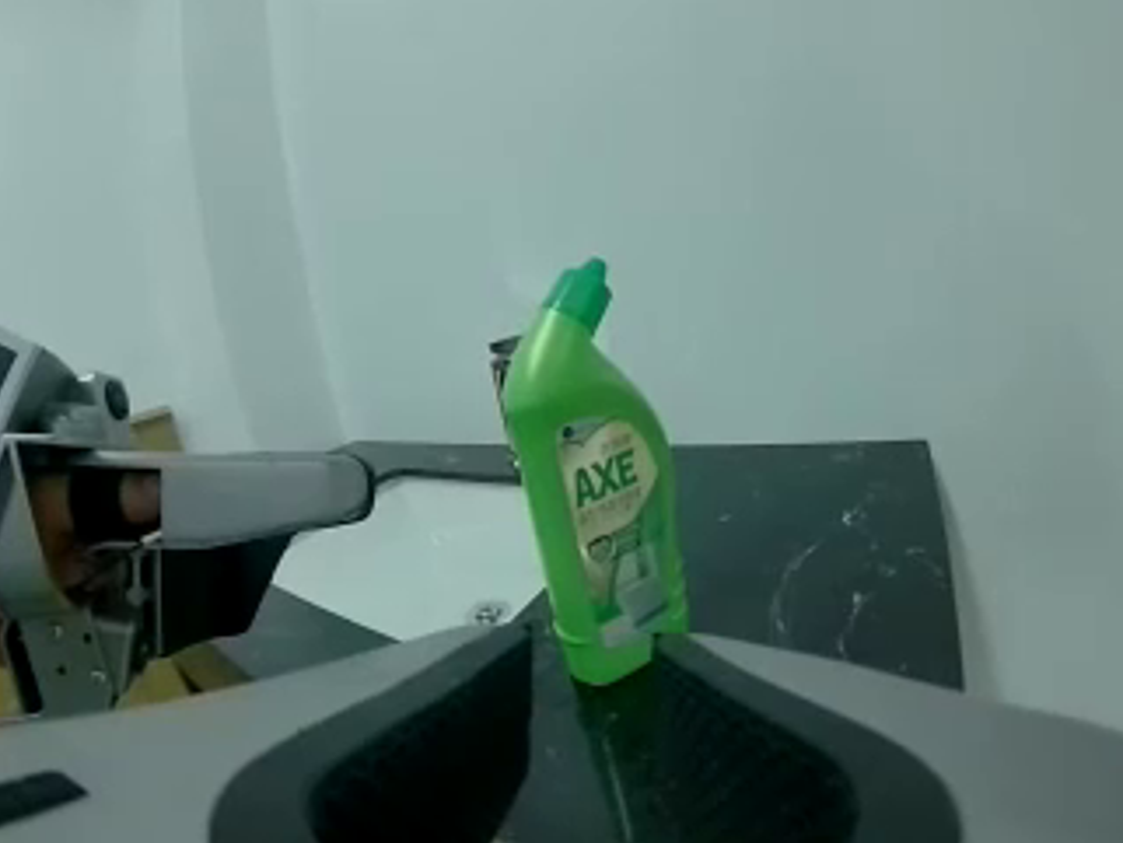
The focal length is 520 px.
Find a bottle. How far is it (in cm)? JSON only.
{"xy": [596, 501], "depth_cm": 26.7}
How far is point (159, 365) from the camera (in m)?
0.950
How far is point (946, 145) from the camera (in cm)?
44.7
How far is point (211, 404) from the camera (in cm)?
87.0
